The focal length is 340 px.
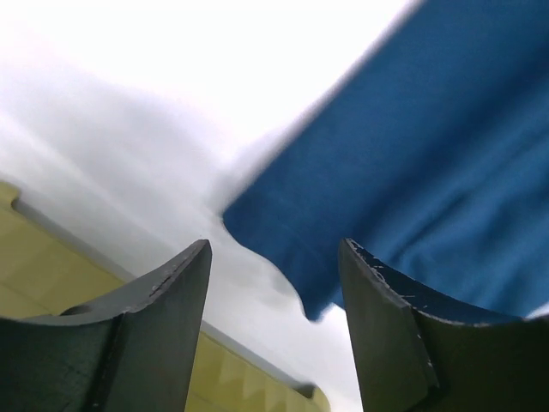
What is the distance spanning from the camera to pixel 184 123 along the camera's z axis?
181 millimetres

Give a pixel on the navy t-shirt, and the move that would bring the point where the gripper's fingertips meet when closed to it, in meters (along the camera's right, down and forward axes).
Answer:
(412, 172), offset (0.077, -0.035, 0.030)

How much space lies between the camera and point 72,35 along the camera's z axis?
164 millimetres

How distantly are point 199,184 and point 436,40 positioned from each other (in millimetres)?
142

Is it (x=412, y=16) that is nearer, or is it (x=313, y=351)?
(x=412, y=16)

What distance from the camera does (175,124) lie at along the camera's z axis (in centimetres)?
18.1

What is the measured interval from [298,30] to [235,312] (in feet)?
0.582

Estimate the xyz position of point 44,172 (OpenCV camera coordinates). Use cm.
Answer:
(-13.6, -1.9, 19.3)

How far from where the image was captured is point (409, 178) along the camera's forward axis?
7.08 inches

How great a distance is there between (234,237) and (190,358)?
0.315 ft

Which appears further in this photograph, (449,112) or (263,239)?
(263,239)

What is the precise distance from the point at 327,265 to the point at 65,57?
7.29 inches

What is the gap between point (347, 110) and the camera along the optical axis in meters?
0.173

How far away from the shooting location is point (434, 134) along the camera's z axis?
0.170 metres

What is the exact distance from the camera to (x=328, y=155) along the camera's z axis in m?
0.183

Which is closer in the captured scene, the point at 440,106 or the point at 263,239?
the point at 440,106

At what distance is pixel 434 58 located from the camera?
6.08 inches

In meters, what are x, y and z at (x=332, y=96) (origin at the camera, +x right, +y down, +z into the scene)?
(0.030, -0.056, 0.172)
